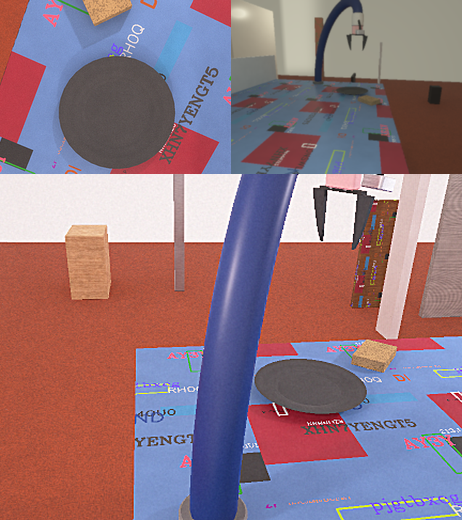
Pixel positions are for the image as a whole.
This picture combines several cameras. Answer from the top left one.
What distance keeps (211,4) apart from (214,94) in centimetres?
16.6

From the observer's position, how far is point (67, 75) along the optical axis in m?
0.380

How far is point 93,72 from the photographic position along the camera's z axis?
0.366 meters

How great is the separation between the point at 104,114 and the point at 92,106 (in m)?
0.028

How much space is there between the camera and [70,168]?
16.13 inches

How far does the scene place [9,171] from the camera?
410mm

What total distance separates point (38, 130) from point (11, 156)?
0.082m

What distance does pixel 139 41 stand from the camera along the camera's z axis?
371mm

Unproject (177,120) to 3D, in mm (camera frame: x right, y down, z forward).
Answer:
(124, 66, 394)

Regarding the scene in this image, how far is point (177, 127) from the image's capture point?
0.396 metres

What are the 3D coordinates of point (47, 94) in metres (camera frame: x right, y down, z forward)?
(-0.133, 0.014, 0.386)

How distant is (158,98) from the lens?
37.6 centimetres

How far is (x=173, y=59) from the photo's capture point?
37.6 centimetres

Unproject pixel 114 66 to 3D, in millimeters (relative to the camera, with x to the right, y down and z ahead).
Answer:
(-3, -38, 365)

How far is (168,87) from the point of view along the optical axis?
0.367 m

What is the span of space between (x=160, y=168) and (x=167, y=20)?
0.960ft
